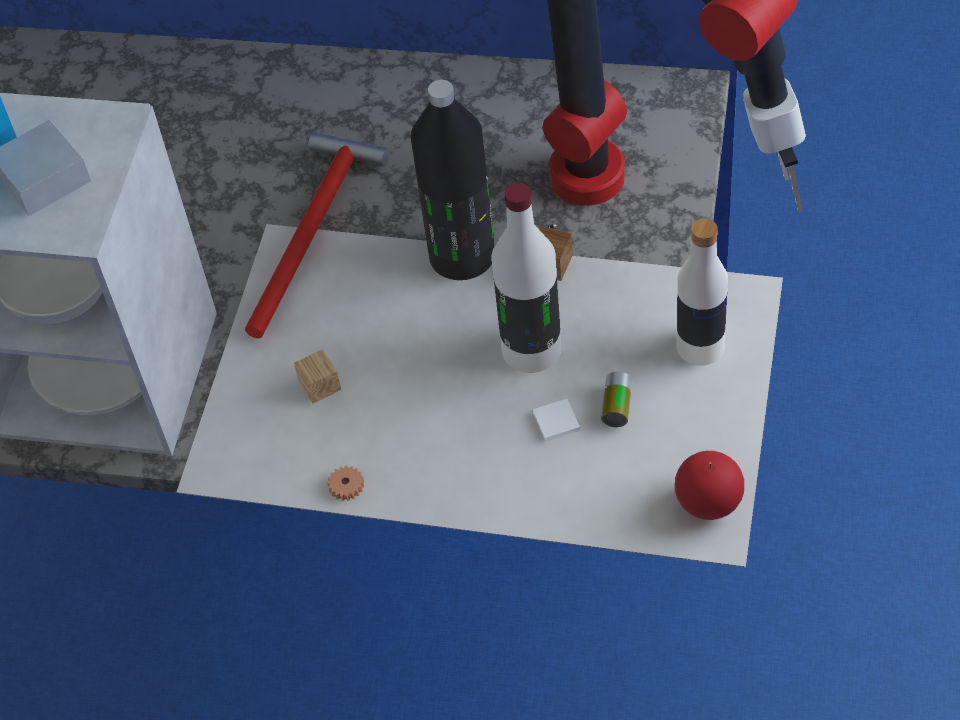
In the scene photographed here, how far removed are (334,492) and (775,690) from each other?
1068 millimetres

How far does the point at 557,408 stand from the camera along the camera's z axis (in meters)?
2.31

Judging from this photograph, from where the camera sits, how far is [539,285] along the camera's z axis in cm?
221.5

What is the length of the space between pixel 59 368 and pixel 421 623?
968 mm

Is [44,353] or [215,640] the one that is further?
[215,640]

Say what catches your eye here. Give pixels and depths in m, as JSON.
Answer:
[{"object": "bottle", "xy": [453, 186], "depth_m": 2.297}, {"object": "gear", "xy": [342, 478], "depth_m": 2.267}]

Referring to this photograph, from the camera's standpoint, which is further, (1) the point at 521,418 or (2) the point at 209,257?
(2) the point at 209,257

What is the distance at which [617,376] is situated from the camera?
229.8 centimetres

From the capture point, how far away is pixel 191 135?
8.658ft

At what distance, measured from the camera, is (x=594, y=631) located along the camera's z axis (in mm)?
3104

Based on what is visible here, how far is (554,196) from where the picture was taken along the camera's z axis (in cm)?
252.2

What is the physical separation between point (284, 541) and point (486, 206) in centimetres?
107.8

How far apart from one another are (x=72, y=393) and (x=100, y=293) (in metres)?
0.24

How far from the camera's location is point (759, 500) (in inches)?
127.10

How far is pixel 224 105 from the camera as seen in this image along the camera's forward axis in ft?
8.76

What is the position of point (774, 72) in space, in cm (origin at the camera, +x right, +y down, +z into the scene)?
(33.5, -32.7, 212.7)

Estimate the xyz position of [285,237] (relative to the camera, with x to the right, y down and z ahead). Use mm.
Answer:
(-261, -164, 2512)

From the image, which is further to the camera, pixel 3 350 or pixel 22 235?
pixel 3 350
